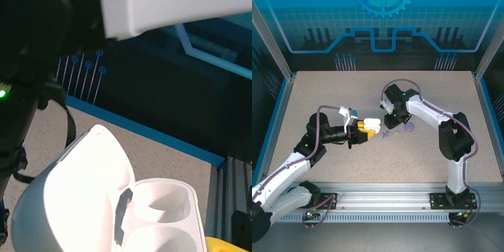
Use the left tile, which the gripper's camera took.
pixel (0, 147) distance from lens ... 21.8 cm
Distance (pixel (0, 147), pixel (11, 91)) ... 4.3 cm
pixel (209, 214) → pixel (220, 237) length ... 5.6 cm
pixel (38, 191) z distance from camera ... 6.5 cm
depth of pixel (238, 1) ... 21.6 cm
